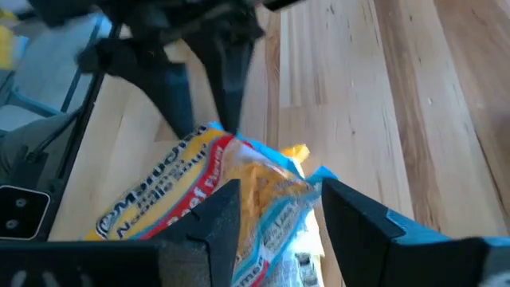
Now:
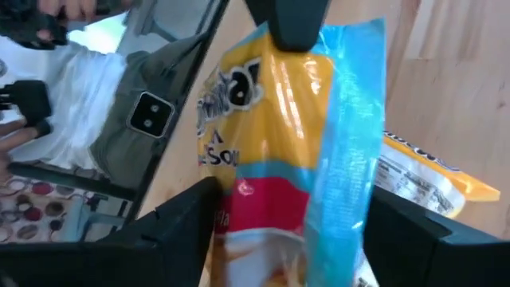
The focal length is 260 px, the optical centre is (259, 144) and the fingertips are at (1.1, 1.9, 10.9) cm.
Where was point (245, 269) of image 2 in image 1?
out of view
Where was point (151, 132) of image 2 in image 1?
[19, 235]
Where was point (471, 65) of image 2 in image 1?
[327, 107]
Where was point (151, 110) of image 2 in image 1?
[15, 206]
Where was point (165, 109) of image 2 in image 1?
[38, 200]
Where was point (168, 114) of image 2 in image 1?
[44, 206]
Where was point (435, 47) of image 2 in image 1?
[299, 97]
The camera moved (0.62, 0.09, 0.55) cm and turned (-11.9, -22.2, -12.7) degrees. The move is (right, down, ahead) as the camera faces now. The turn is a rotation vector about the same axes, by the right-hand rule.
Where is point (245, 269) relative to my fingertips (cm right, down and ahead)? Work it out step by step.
In image 1: out of view, so can't triangulate
Estimated depth ≈ 8.9 cm
Right of the camera = (x - centre x) × depth / focal length = (245 - 259) × 8.9 / 260 = -0.5 cm
Down from the camera = (y - centre y) × depth / focal length = (269 - 144) × 8.9 / 260 = 4.3 cm
Offset = (right, down, depth) - fingertips = (-0.5, 4.3, 8.9) - (1.1, 1.9, 10.9) = (-1.6, 2.4, -2.0) cm
Is that point where the fingertips would close? maybe
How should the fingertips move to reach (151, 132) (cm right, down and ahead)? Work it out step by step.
In image 1: (19, 235)
Lens distortion: small
With the camera's turn undone = (19, 235) rotated by (11.9, 22.2, 12.7) degrees = (160, 133)
Shift in x = 160 - 151 = 9 px, too small to triangulate
Estimated depth ≈ 29.4 cm
Right of the camera = (x - centre x) × depth / focal length = (151 - 259) × 29.4 / 260 = -12.2 cm
Down from the camera = (y - centre y) × depth / focal length = (132 - 144) × 29.4 / 260 = -1.4 cm
Offset = (right, down, depth) - fingertips = (-12.2, -1.4, 29.4) - (1.1, 1.9, 10.9) = (-13.3, -3.3, 18.5) cm
Is that point where the fingertips would close? no
